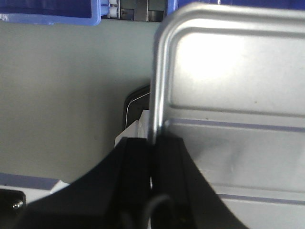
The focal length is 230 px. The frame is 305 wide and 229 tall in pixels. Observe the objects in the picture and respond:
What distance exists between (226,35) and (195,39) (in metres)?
0.014

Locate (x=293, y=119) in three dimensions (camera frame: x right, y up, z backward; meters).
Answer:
(0.072, -0.008, -0.116)

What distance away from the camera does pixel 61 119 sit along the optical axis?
0.983 meters

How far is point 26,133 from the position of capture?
1.102 metres

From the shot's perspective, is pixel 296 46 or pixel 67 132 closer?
pixel 296 46

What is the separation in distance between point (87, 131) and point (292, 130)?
36.89 inches

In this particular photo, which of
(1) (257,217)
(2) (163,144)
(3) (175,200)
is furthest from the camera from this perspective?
(1) (257,217)

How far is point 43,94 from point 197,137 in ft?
3.255

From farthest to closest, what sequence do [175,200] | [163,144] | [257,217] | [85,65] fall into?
[85,65] → [257,217] → [163,144] → [175,200]

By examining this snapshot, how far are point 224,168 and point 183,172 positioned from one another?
0.047 metres

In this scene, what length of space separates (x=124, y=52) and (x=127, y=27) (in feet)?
0.345

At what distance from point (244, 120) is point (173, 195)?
0.060 metres

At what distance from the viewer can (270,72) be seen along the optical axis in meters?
0.117

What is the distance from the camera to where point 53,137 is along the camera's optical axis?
3.406 ft

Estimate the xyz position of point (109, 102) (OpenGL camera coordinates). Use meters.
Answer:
(-0.157, 0.005, -0.986)

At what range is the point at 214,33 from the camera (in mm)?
110

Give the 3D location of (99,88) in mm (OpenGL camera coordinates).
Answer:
(-192, 65, -951)

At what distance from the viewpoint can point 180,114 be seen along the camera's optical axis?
0.378 feet

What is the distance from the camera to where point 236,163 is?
0.124m

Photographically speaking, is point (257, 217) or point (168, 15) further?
point (257, 217)

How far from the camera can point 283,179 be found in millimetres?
128

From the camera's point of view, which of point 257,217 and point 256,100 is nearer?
point 256,100

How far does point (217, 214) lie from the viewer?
6.6 centimetres
